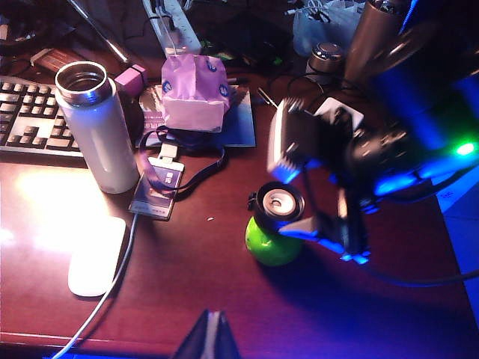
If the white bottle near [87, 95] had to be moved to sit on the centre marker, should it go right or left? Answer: right
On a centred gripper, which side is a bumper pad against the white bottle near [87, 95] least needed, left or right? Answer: right
